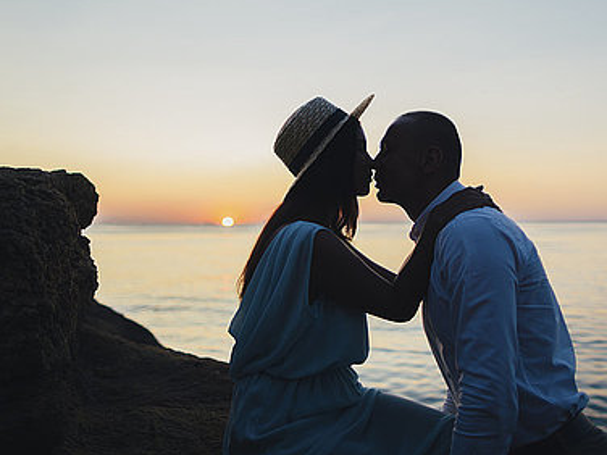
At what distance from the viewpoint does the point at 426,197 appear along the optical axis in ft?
10.4

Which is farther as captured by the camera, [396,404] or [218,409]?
[218,409]

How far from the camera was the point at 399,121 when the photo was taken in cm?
317

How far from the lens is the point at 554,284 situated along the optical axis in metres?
24.5

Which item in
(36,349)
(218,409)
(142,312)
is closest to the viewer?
(36,349)

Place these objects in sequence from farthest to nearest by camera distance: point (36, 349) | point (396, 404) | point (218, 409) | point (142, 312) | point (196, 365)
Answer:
point (142, 312)
point (196, 365)
point (218, 409)
point (396, 404)
point (36, 349)

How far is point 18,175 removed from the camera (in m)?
3.10

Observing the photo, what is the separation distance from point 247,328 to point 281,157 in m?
1.06

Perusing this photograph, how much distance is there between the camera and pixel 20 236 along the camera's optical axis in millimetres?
2523

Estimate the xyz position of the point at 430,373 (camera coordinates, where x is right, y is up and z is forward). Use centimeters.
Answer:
(263, -301, 1173)

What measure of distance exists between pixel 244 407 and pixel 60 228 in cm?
130

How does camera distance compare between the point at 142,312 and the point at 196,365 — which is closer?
the point at 196,365

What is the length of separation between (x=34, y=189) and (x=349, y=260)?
1.61 meters

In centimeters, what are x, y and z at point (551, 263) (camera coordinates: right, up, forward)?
(1560, -228, 3502)

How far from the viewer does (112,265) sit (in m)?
40.6

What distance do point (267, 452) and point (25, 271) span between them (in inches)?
53.8

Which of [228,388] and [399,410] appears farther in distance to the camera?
[228,388]

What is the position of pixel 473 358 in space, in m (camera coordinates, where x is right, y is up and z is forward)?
(0.73, -0.56, 2.40)

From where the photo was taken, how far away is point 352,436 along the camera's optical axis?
277cm

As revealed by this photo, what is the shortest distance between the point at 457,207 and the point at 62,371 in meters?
2.08

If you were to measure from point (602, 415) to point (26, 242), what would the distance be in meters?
8.73

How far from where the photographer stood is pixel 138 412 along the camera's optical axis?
3404mm

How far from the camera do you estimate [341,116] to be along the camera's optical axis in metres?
3.25
